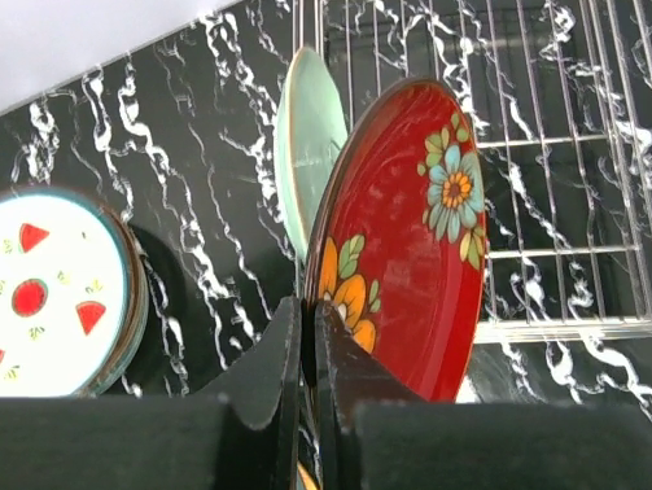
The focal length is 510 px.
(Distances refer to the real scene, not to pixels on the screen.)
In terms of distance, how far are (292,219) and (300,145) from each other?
0.057 metres

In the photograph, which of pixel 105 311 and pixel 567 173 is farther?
pixel 567 173

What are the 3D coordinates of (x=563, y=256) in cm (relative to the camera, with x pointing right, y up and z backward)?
(22.4, -1.0, -47.8)

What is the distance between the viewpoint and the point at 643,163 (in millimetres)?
490

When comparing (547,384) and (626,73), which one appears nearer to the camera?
(547,384)

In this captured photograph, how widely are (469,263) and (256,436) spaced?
229 mm

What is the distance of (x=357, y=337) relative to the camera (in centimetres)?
18.9

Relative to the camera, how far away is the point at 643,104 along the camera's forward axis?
505 mm

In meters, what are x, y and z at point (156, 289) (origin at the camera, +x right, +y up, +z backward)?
(-0.176, -0.046, -0.522)

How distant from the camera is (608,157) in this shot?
1.627ft

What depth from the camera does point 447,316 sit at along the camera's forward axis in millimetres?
247

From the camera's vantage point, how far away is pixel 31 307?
473 mm

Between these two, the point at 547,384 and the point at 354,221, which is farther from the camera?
the point at 547,384

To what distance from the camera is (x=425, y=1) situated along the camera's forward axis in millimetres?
567

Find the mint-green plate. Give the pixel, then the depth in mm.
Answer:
(309, 141), 373 mm

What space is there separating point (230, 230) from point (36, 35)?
0.965 feet

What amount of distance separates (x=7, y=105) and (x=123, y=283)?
319mm

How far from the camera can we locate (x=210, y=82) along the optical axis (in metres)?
0.576
